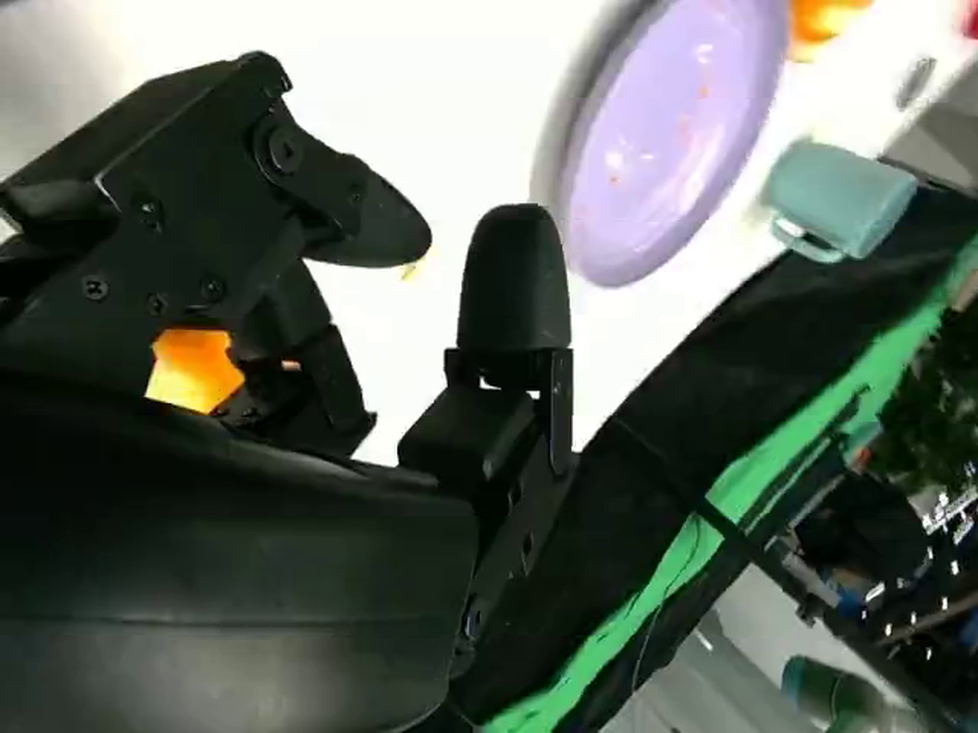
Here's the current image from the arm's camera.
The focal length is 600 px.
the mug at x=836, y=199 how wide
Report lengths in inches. 4.7 in.
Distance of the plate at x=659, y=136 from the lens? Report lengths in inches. 14.8 in.
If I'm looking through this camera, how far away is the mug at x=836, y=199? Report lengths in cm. 50.4 cm.
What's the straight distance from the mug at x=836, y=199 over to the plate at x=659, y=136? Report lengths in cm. 22.6 cm.
